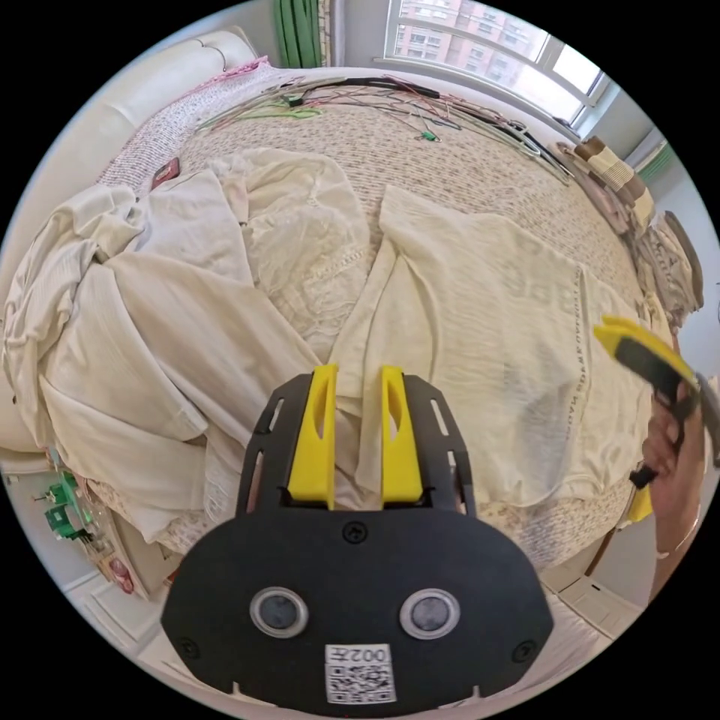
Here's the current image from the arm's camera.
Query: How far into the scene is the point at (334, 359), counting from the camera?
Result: approx. 15.7 centimeters
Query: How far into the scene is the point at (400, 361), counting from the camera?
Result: approx. 16.2 centimeters
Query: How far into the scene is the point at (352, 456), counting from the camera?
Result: approx. 15.1 centimeters
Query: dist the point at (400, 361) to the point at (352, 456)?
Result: approx. 8.2 centimeters
